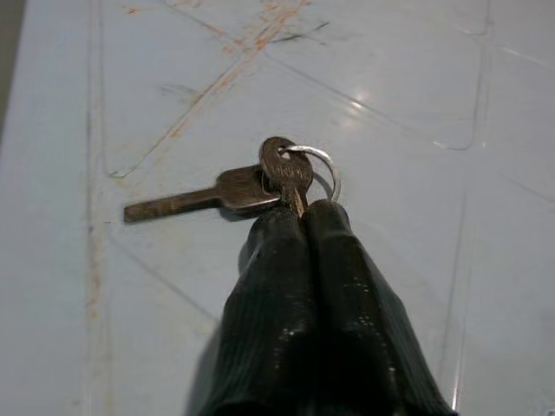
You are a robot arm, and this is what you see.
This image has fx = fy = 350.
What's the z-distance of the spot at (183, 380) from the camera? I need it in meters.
0.083 m.

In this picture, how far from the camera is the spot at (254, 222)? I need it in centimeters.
10.8 cm.

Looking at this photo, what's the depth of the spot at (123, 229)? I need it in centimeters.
10.3 cm.

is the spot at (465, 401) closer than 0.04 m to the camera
No.

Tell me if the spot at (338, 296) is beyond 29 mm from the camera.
Yes.

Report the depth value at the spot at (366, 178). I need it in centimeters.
12.7 cm.

